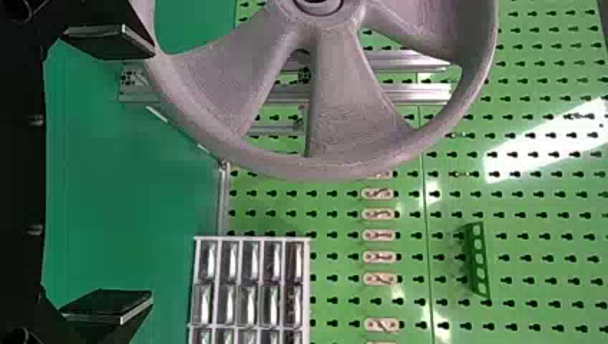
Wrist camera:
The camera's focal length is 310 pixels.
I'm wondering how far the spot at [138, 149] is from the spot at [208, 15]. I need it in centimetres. 41.1 cm
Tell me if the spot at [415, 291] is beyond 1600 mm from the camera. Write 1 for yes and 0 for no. 0
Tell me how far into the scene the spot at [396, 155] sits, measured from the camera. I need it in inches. 8.5 in
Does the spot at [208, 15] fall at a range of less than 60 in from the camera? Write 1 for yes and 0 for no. 1
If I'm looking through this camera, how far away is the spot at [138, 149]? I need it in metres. 0.426 m
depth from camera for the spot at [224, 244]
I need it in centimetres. 60.3 cm
